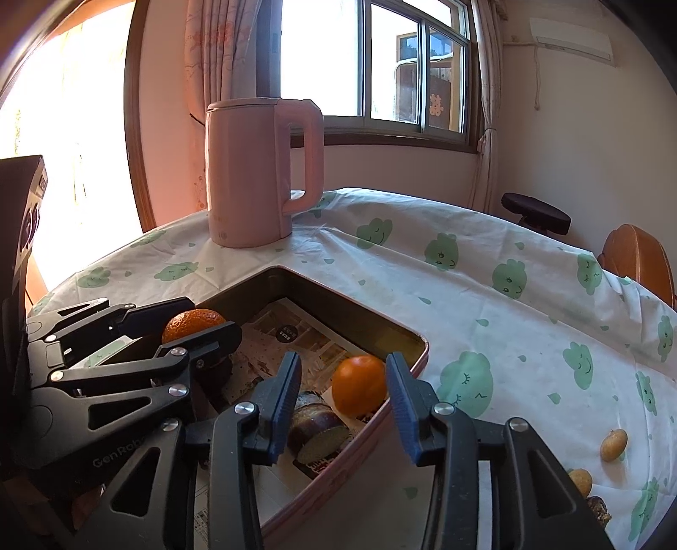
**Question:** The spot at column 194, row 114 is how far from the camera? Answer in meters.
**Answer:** 0.652 meters

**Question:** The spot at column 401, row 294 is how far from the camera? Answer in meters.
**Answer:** 0.254 meters

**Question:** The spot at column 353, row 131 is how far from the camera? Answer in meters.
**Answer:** 1.146 meters

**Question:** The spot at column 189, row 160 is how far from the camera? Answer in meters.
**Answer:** 0.758 meters

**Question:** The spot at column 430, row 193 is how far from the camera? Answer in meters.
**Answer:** 1.666 meters

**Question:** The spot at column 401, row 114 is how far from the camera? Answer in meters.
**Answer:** 1.350 meters

